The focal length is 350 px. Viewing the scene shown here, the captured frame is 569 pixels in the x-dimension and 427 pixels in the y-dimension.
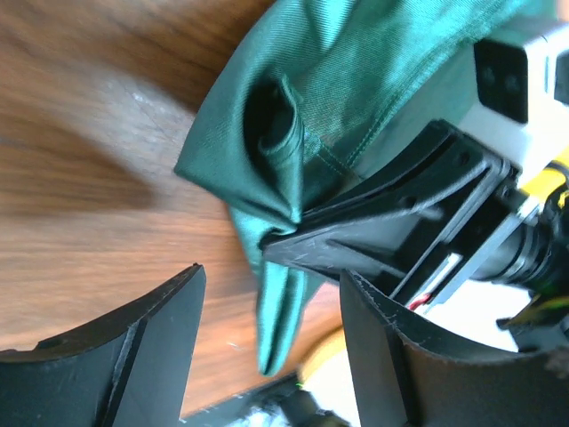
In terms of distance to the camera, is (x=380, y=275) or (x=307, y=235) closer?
(x=307, y=235)

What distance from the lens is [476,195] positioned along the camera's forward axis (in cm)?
16.6

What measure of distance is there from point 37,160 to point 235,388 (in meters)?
0.423

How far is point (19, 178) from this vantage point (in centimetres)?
11.3

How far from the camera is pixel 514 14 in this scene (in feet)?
0.555

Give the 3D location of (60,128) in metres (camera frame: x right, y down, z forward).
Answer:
(-0.073, -0.028, 0.109)

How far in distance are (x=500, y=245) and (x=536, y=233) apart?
0.106 feet

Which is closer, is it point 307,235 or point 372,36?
point 372,36

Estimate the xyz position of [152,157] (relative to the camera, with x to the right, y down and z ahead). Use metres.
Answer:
(-0.054, -0.023, 0.135)

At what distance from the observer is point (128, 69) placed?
10.8 cm

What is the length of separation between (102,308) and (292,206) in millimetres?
116

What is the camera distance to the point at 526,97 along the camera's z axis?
0.161 metres

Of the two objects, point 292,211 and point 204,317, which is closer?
point 292,211

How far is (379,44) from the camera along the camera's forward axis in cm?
15.3

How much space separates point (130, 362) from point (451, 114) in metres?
0.226

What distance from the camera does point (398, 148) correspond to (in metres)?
0.222

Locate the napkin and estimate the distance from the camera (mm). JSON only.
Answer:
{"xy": [356, 80], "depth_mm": 161}

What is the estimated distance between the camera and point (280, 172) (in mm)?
154
